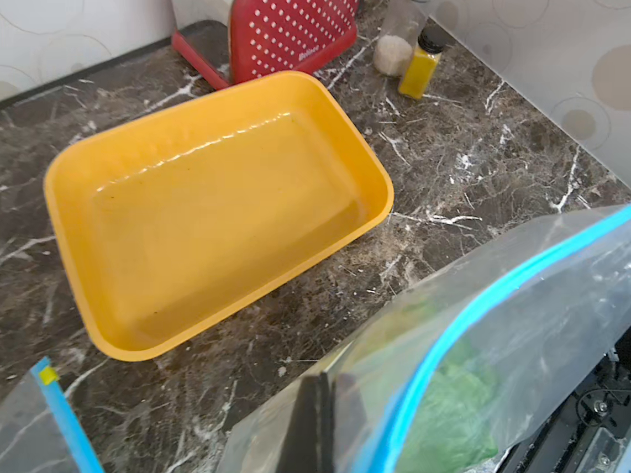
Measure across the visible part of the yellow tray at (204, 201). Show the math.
Actual span ≈ 35.6 cm
Opposite edges: (68, 277), (348, 119)
Span in pixels = √((348 − 68)² + (277 − 119)²) = 322 px
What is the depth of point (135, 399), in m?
0.375
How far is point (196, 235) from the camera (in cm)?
46.2
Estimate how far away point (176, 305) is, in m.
0.419
